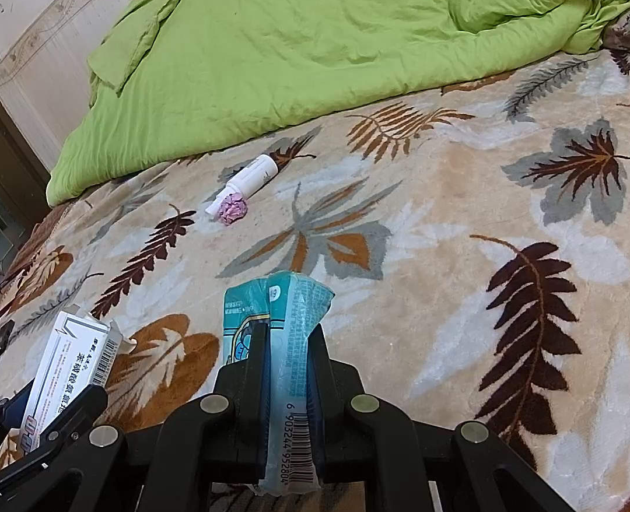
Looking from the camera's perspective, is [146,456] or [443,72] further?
[443,72]

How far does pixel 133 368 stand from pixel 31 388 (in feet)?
0.303

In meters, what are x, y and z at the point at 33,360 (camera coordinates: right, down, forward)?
(-0.317, 0.125, 0.304)

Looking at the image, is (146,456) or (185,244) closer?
(146,456)

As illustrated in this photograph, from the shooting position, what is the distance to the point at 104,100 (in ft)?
1.976

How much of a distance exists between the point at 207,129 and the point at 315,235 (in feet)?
1.135

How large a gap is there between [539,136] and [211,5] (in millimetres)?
607

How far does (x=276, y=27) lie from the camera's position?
51.9 centimetres

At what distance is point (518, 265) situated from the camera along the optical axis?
0.654 feet

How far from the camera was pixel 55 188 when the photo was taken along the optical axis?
2.170 ft

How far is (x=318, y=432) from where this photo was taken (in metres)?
0.073

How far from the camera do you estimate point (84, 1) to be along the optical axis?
0.688m

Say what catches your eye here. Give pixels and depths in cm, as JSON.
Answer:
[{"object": "teal packet", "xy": [282, 322], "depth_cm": 10.5}]

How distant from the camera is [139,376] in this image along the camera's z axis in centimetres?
24.6

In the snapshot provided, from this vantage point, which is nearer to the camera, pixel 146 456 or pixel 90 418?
pixel 146 456

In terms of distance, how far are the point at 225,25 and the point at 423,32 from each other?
347mm

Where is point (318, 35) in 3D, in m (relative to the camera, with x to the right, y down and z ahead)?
(0.013, -0.359, 0.507)

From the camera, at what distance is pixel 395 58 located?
0.452 m
